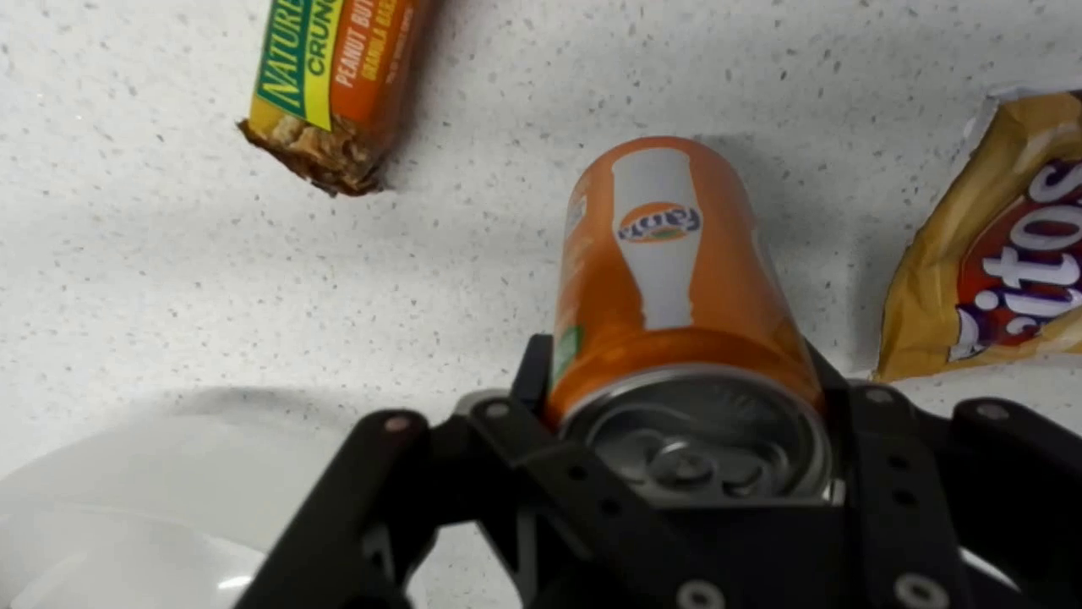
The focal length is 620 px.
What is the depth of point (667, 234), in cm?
14.8
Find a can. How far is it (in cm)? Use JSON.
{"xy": [685, 383], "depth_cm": 12.0}
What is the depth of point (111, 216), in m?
0.239
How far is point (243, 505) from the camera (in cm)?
21.2
